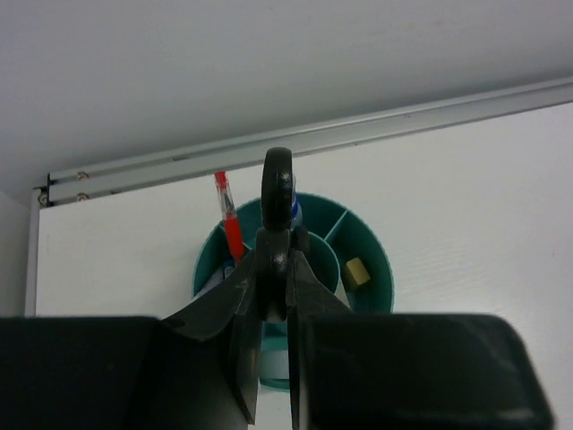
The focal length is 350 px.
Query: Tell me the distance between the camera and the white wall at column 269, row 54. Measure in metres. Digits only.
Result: 0.372
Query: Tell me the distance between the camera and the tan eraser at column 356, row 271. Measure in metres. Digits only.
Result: 0.295
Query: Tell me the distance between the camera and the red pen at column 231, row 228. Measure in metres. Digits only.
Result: 0.252
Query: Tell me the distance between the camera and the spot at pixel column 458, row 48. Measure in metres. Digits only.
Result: 0.429
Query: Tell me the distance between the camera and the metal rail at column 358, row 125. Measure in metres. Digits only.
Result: 0.454
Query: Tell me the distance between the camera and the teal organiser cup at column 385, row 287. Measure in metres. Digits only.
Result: 0.267
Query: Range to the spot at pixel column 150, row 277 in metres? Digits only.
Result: 0.351
